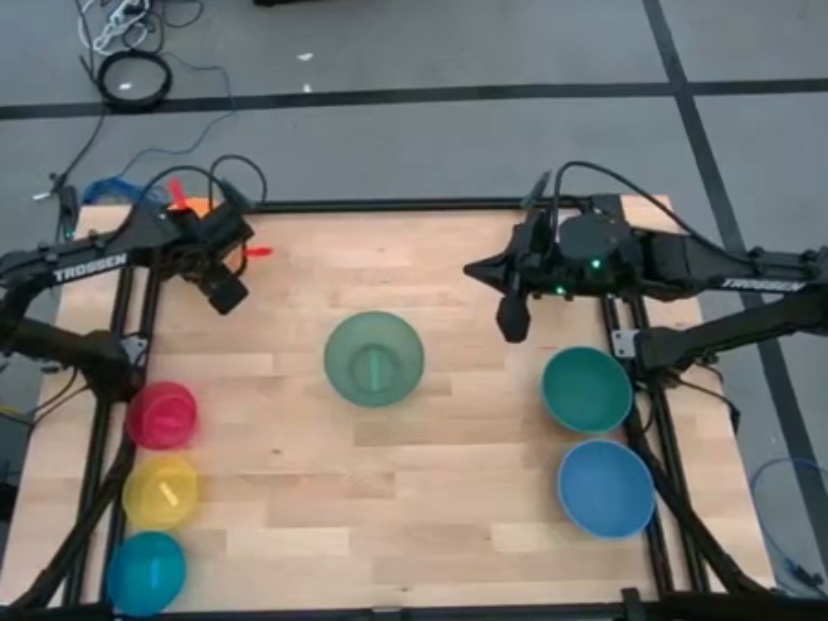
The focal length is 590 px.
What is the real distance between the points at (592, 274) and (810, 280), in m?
0.246
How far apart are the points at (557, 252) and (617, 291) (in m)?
0.085
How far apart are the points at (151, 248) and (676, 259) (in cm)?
64.4
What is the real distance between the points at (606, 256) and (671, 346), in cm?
35.7
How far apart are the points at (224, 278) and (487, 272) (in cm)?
44.4
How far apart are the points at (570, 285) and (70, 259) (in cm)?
61.1
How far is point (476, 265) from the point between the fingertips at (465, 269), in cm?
2.0
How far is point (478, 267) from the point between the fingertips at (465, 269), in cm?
2.4
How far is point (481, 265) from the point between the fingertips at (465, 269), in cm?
2.7
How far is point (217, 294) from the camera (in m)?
0.960
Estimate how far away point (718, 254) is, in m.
0.675
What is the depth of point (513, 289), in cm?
75.3
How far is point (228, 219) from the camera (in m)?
0.854
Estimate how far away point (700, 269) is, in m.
0.661
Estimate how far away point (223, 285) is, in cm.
96.2
